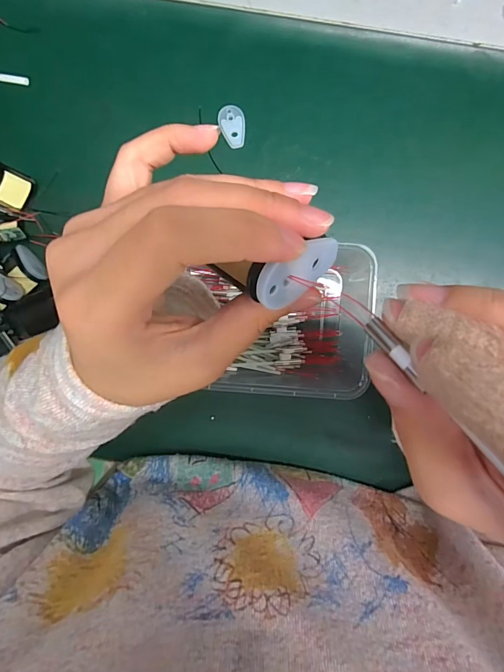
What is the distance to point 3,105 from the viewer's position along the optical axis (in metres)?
0.322

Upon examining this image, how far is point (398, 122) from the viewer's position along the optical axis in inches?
11.88

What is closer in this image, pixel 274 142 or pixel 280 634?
pixel 280 634

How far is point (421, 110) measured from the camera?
0.979 ft

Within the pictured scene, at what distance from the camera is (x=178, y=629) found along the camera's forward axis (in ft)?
0.670

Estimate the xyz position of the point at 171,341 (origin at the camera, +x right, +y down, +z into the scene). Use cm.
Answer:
(-2.7, 0.0, 13.4)

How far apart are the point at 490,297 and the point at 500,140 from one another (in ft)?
0.978

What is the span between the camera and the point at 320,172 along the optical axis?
31.1cm

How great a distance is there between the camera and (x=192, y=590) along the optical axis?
22.4 cm

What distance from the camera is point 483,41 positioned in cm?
28.3

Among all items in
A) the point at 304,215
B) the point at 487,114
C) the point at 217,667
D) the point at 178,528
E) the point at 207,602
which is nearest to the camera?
the point at 304,215

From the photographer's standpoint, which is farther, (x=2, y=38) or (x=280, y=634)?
(x=2, y=38)

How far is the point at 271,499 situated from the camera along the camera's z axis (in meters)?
0.278

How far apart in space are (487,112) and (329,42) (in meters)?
0.149

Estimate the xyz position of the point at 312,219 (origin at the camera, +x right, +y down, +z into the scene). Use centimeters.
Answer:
(1.9, -3.8, 11.4)

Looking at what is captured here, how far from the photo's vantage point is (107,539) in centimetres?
26.5

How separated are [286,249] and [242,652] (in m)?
0.189

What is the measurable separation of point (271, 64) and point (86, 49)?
0.160 metres

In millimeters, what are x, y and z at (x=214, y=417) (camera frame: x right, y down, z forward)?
(-29, 65, 339)

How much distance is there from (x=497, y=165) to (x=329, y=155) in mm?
146

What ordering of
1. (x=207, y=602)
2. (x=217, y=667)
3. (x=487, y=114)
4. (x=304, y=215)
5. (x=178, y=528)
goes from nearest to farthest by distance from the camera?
(x=304, y=215), (x=217, y=667), (x=207, y=602), (x=178, y=528), (x=487, y=114)

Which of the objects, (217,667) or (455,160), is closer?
(217,667)

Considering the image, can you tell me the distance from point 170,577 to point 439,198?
0.334 m
